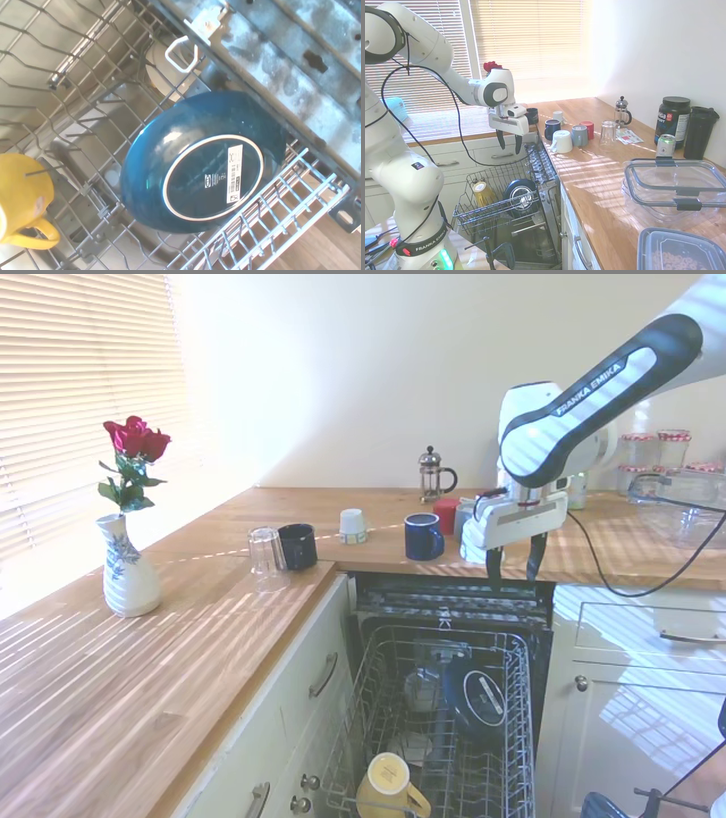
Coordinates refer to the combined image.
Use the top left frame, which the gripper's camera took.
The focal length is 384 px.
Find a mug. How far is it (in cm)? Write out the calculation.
Location: (13, 202)
Edges: (22, 154), (22, 247)
Size in pixels = 247 - 154 = 93 px
Physical size: about 12.8 cm
Depth = focal length * physical size / size in pixels = 384 * 12.8 / 93 = 52.9 cm
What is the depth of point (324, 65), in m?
0.28
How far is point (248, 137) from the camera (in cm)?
39.6
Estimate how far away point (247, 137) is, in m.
0.40
